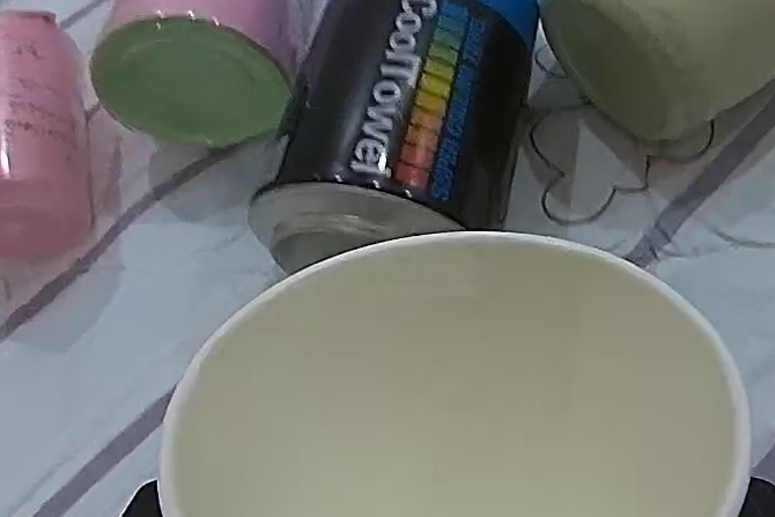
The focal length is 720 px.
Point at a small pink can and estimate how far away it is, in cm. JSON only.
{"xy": [13, 140], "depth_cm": 19.0}
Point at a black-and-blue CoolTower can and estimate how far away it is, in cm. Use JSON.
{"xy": [412, 82], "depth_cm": 16.4}
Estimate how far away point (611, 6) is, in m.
0.174
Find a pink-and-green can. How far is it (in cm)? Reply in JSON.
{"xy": [215, 1], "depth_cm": 19.2}
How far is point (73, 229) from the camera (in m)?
0.215
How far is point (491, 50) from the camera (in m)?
0.180
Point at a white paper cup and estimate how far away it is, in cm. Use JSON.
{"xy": [458, 510], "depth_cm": 11.8}
